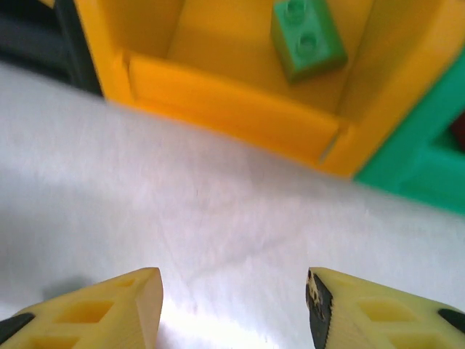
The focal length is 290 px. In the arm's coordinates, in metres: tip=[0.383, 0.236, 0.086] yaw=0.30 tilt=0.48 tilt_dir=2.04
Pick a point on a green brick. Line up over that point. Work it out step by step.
Green brick: at (306, 38)
Where the gripper would land: (243, 238)
Error right in the picture ~ 0.031 m
Error up in the picture ~ 0.095 m
Picture right, in the arm's axes = (cos(yaw), sin(yaw)) = (cos(0.30), sin(0.30)) = (0.955, 0.296)
Picture up, in the arm's axes = (-sin(yaw), cos(yaw)) = (-0.296, 0.955)
Move = error right * picture right + error up * picture up = 0.031 * (0.955, 0.296) + 0.095 * (-0.296, 0.955) = (0.001, 0.100) m
New position = tip + move = (0.383, 0.236) + (0.001, 0.100) = (0.384, 0.336) m
Distance to move = sqrt(0.001**2 + 0.100**2) = 0.100 m
Lined up already (within 0.02 m)? 0.100 >= 0.02, so no
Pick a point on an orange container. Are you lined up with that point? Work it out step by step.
Orange container: at (194, 61)
Where the gripper would land: (243, 238)
Error right in the picture ~ -0.026 m
Error up in the picture ~ 0.099 m
Picture right, in the arm's axes = (cos(yaw), sin(yaw)) = (cos(0.30), sin(0.30)) = (0.955, 0.296)
Picture up, in the arm's axes = (-sin(yaw), cos(yaw)) = (-0.296, 0.955)
Move = error right * picture right + error up * picture up = -0.026 * (0.955, 0.296) + 0.099 * (-0.296, 0.955) = (-0.054, 0.087) m
New position = tip + move = (0.383, 0.236) + (-0.054, 0.087) = (0.329, 0.323) m
Distance to move = sqrt((-0.054)**2 + 0.087**2) = 0.102 m
Lined up (within 0.02 m)? 0.102 >= 0.02, so no
